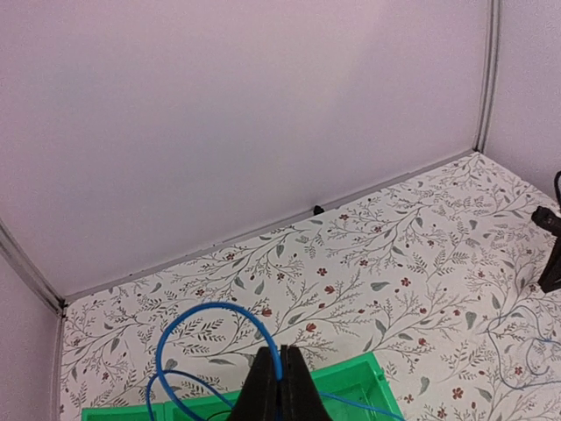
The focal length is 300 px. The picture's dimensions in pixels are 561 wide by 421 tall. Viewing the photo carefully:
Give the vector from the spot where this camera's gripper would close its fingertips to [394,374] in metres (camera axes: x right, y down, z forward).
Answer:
(0.153, 0.170, 0.239)

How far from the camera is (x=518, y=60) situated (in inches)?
20.81

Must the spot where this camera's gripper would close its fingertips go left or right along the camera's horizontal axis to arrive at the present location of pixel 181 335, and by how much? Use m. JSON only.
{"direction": "left", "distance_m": 0.153}

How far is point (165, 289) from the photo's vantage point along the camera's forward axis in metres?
0.506

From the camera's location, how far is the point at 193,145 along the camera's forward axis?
0.474 meters

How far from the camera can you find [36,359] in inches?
14.79

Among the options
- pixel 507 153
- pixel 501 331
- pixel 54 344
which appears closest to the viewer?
pixel 501 331

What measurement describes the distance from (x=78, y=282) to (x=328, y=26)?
2.281 ft

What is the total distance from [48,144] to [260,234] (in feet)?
1.390

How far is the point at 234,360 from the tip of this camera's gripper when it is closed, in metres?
0.342

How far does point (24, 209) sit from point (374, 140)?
70.6cm

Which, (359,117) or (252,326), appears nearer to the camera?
(252,326)

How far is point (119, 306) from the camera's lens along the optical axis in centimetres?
48.3

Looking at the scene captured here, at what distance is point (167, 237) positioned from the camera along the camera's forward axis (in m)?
0.552

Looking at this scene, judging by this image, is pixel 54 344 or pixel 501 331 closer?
pixel 501 331

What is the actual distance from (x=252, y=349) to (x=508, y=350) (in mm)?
382

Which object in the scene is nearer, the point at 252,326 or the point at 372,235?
the point at 252,326

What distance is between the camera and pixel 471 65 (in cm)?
59.2

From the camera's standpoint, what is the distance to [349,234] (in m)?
0.553

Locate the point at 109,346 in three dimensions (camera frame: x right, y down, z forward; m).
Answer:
(-0.286, 0.238, 0.413)

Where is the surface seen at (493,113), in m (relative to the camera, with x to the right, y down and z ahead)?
(0.616, -0.266, 0.675)

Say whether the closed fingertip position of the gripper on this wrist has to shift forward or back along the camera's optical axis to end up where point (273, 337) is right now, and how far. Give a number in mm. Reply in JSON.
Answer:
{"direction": "forward", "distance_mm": 316}

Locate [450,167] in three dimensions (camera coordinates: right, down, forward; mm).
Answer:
(443, -99, 678)

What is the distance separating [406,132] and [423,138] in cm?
6.9

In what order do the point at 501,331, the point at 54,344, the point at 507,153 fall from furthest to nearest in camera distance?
the point at 507,153 → the point at 54,344 → the point at 501,331

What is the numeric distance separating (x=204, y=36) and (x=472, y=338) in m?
0.594

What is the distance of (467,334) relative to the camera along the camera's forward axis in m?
0.349
